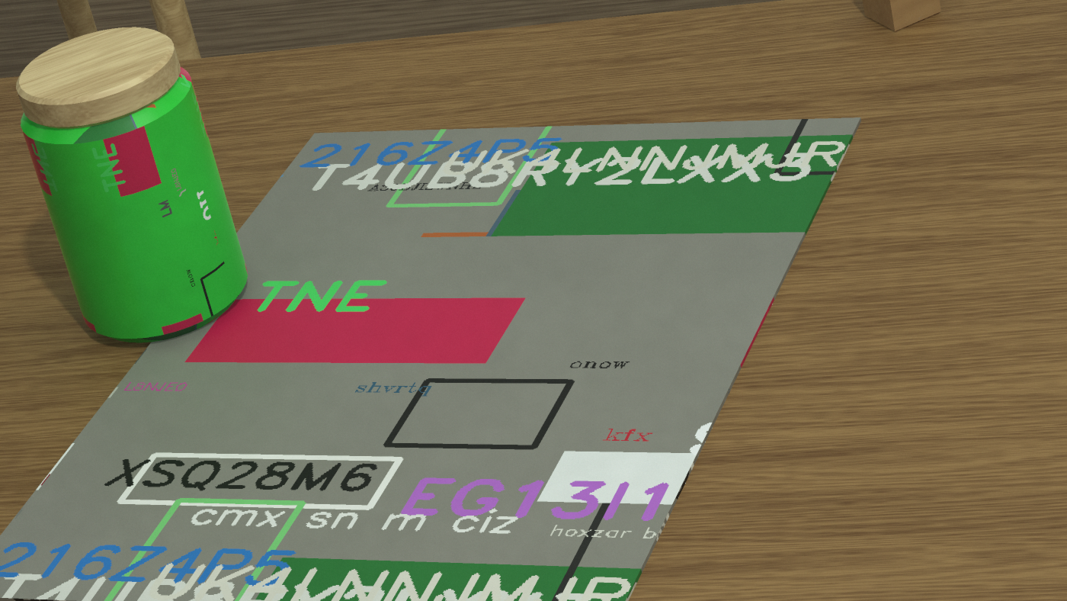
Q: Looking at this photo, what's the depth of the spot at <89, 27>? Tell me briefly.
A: The depth of the spot at <89, 27> is 2.84 meters.
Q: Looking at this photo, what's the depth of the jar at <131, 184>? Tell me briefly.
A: The depth of the jar at <131, 184> is 1.33 meters.
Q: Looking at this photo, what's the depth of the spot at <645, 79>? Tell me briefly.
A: The depth of the spot at <645, 79> is 1.51 meters.
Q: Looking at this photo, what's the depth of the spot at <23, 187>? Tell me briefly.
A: The depth of the spot at <23, 187> is 1.55 meters.
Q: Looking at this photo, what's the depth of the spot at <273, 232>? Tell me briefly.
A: The depth of the spot at <273, 232> is 1.44 meters.
